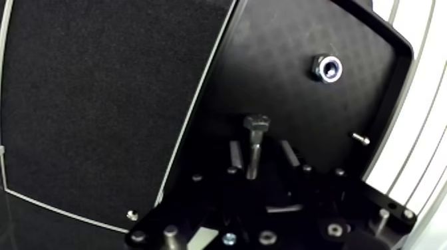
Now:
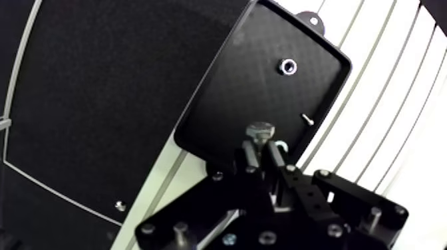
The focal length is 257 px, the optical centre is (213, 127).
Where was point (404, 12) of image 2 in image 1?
out of view
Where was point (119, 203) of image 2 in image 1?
[130, 212]
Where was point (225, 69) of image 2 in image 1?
[226, 87]
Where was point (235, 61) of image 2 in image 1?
[242, 70]
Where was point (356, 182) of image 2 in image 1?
[409, 198]
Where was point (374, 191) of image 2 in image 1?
[427, 200]
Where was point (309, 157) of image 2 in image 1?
hidden
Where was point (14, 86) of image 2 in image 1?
[0, 110]
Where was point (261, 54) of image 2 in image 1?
[283, 53]
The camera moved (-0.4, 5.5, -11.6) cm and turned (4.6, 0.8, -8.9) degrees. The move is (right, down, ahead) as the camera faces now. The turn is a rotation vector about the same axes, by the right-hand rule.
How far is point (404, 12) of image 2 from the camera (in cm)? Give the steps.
Match in image 1: out of view, so can't triangulate
Estimated depth: about 27.6 cm
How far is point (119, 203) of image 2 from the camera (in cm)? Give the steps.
Match in image 1: (130, 212)
Lens distortion: too large to triangulate
Estimated depth: about 142.0 cm
